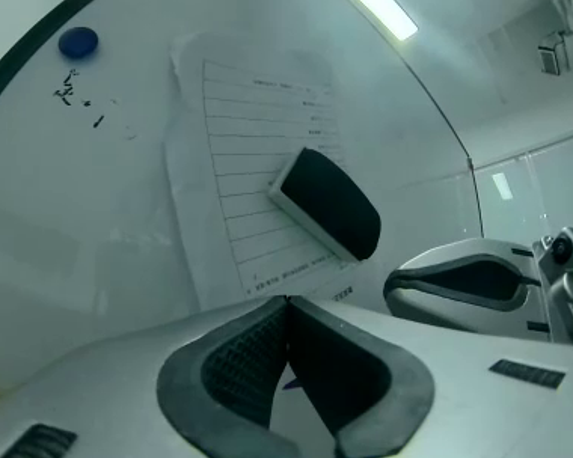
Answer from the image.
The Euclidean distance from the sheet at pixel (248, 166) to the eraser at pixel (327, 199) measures 2.7 inches.
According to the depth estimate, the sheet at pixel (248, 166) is 6.7 inches from the camera.
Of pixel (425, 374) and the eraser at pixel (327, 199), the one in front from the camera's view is pixel (425, 374).
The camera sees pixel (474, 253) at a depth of 5.5 inches.
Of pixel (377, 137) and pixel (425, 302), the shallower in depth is pixel (425, 302).
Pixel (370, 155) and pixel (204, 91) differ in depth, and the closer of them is pixel (204, 91).
